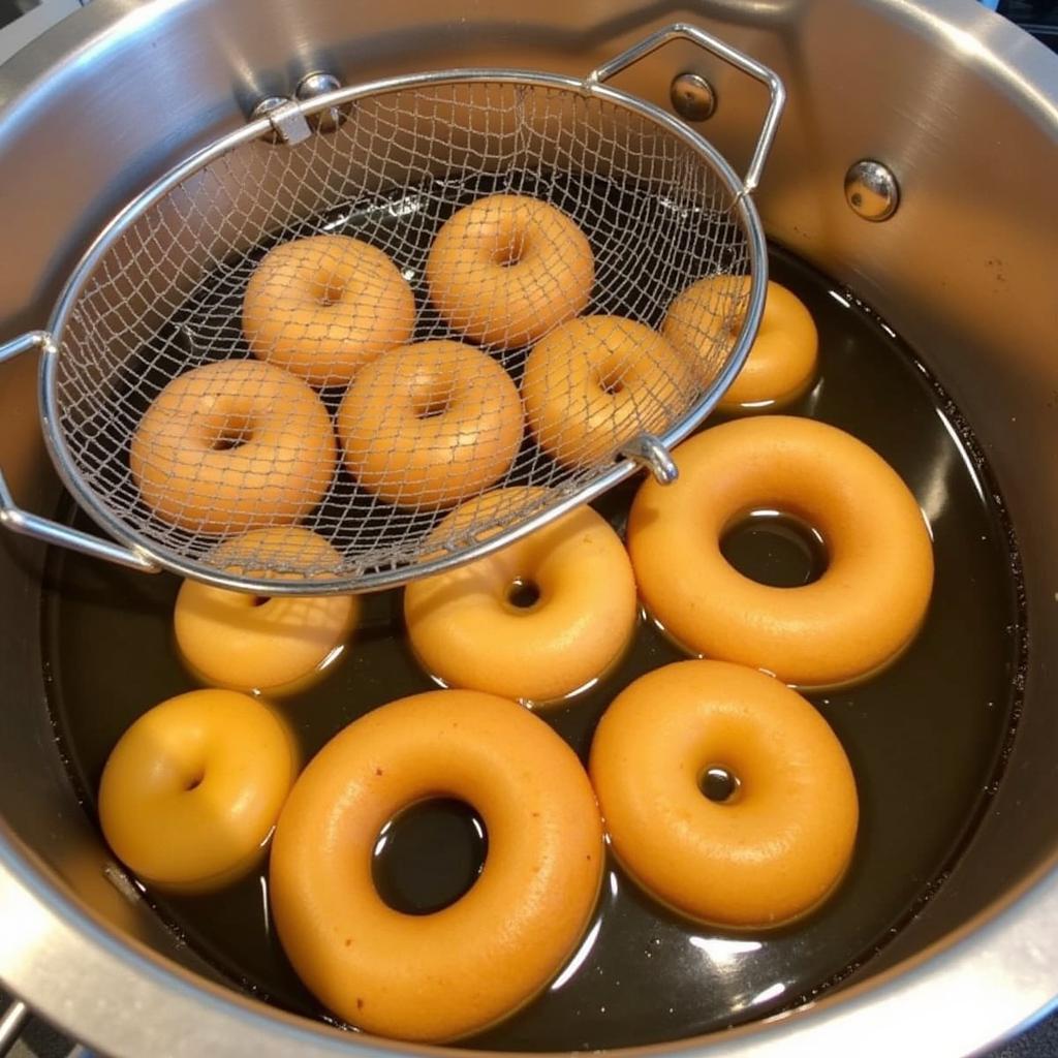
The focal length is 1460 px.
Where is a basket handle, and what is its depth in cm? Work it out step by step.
Pixel: (722, 54)
Opposite edges: (641, 41), (778, 124)
Size in the image = sqrt((778 - 641)^2 + (124 - 41)^2) = 160 px
True size: about 4.7 cm
Distance from the camera = focal length * true size / size in the image = 1460 * 4.7 / 160 = 42.9 cm
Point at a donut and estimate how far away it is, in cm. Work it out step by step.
Pixel: (498, 904)
Opposite edges: (349, 1021), (527, 710)
Size in the image = sqrt((527 - 349)^2 + (1021 - 710)^2) = 358 px
True size: about 9.4 cm
Distance from the camera = focal length * true size / size in the image = 1460 * 9.4 / 358 = 38.3 cm
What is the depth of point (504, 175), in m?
0.512
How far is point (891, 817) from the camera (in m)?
0.408
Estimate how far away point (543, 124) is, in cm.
49.3
